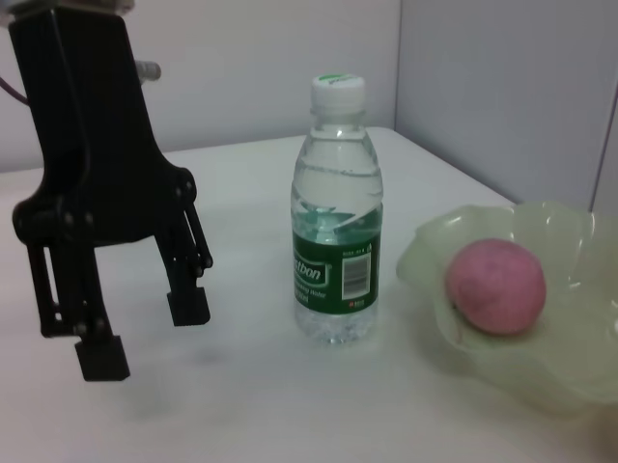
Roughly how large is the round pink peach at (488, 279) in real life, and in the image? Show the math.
Actual size ~ 6.5 cm
Edges: (455, 257), (539, 313)
Size in pixels = sqrt((539 - 455)**2 + (313 - 257)**2) = 101 px
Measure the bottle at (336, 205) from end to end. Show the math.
Actual size ~ 17.6 cm
Edges: (336, 75), (336, 342)
Size in pixels = 342 - 75 = 267 px
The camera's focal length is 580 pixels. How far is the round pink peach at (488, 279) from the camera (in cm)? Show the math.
Depth = focal length * actual size / size in pixels = 580 * 6.5 / 101 = 37.3 cm
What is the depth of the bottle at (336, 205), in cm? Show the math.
Depth = focal length * actual size / size in pixels = 580 * 17.6 / 267 = 38.2 cm
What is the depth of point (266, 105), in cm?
79.2
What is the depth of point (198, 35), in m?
0.720
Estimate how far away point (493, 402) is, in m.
0.354
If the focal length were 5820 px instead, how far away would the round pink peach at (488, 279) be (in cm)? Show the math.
Depth = focal length * actual size / size in pixels = 5820 * 6.5 / 101 = 374.6 cm
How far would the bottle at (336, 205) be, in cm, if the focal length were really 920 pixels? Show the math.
Depth = focal length * actual size / size in pixels = 920 * 17.6 / 267 = 60.6 cm
